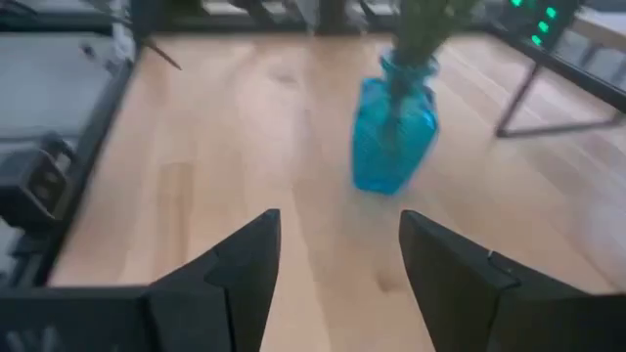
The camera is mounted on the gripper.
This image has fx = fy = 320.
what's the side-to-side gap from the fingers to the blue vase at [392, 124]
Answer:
right 54 millimeters
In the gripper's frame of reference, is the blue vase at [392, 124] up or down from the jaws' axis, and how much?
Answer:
up 5 millimeters
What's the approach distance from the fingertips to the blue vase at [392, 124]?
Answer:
157 millimeters
